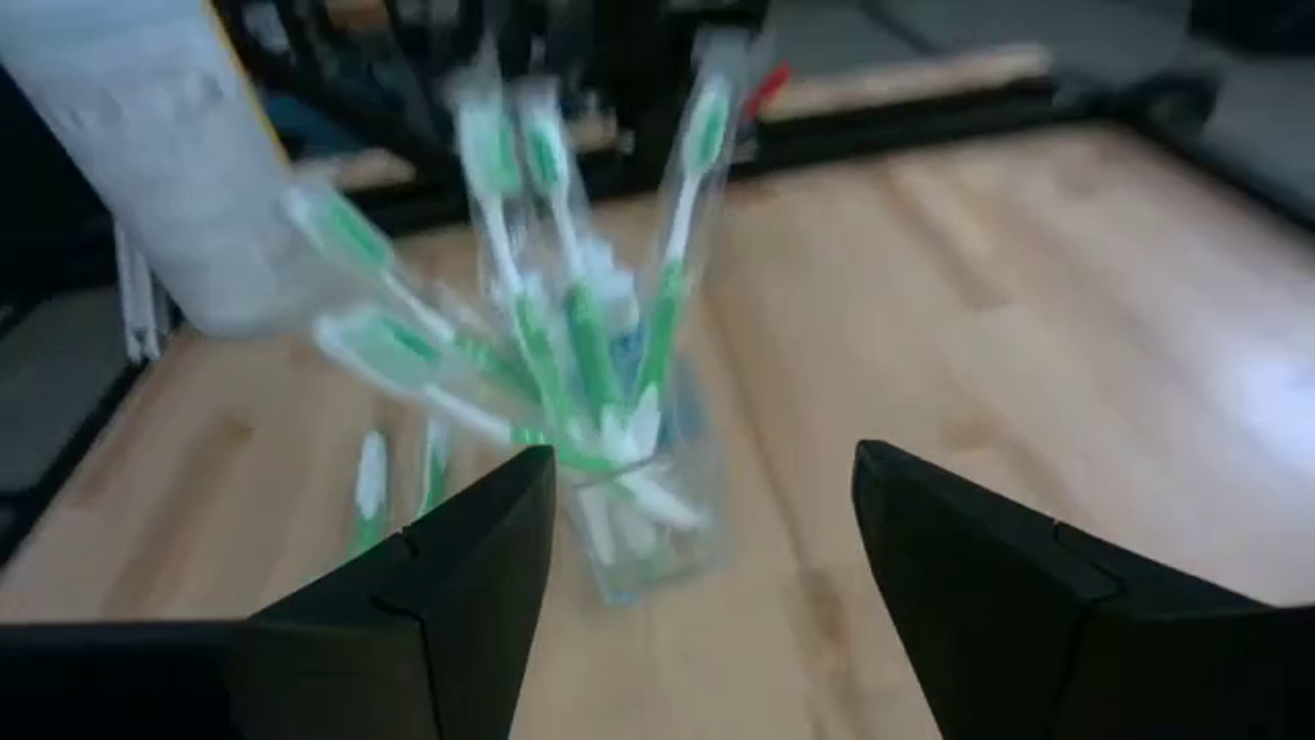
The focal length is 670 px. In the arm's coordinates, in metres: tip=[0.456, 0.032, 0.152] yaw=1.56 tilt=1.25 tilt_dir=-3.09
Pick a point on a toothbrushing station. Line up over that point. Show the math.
Toothbrushing station: at (615, 445)
Spot straight below the gripper: below the picture
Gap right in the picture ≈ -0.038 m
Gap up in the picture ≈ 0.093 m
Picture right, in the arm's axes = (cos(yaw), sin(yaw)) = (cos(1.56), sin(1.56)) = (0.011, 1.000)
Picture up, in the arm's axes = (-sin(yaw), cos(yaw)) = (-1.000, 0.011)
Move = gap right × picture right + gap up × picture up = -0.038 × (0.011, 1.000) + 0.093 × (-1.000, 0.011) = (-0.093, -0.037) m
New position = tip + move = (0.456, 0.032) + (-0.093, -0.037) = (0.363, -0.005) m
Length of the move = √((-0.093)² + (-0.037)²) = 0.100 m
Already lined up (within 0.02 m)? 0.100 ≥ 0.02, so no
